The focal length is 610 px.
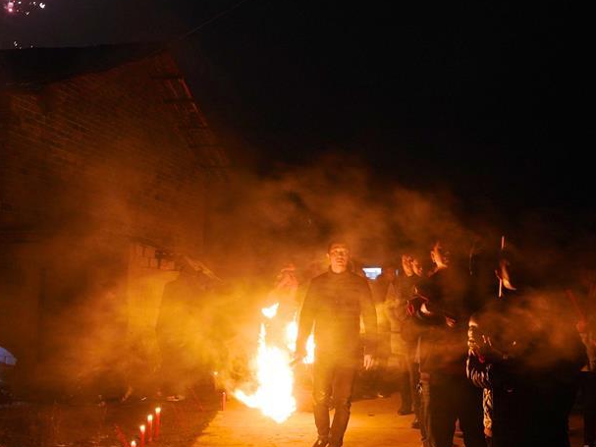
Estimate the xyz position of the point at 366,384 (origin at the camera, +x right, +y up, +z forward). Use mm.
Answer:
(1250, -2919, 11064)

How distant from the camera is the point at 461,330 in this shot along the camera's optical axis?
470cm

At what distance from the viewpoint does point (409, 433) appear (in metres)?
7.94

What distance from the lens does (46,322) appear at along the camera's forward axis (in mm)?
11710

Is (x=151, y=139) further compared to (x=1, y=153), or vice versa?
(x=151, y=139)

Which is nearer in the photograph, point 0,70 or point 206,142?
point 0,70

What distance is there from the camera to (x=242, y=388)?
37.7 ft

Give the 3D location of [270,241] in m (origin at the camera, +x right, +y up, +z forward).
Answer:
(-0.95, -0.62, 21.73)

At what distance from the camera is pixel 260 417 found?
360 inches

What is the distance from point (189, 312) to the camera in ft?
37.9

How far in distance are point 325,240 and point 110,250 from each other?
11.1m

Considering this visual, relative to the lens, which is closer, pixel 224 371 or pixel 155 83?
pixel 224 371

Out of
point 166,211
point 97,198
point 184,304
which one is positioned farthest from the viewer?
point 166,211

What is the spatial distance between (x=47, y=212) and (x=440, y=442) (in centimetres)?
1047

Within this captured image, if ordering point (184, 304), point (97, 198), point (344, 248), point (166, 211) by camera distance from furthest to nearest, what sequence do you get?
point (166, 211) > point (97, 198) > point (184, 304) > point (344, 248)

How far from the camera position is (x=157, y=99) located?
1668 cm

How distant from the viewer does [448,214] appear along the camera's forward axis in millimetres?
20418

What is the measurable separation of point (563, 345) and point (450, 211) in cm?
1729

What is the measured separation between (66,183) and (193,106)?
4.74 metres

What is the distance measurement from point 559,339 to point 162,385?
859 centimetres

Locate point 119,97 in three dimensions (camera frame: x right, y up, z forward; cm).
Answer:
(-431, 304, 1517)

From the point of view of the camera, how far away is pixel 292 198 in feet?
72.6

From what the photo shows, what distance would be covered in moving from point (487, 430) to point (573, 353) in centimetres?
80
